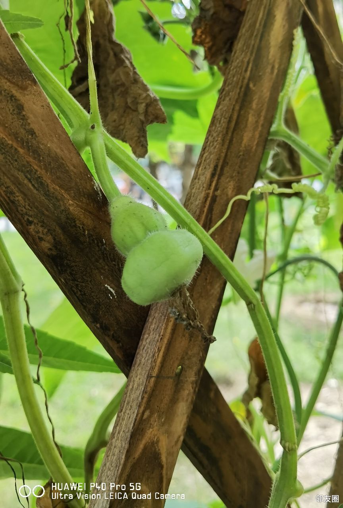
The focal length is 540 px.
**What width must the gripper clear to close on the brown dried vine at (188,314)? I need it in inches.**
0.7 inches

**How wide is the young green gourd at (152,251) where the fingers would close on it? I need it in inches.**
1.9 inches

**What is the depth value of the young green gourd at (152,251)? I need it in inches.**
13.5 inches

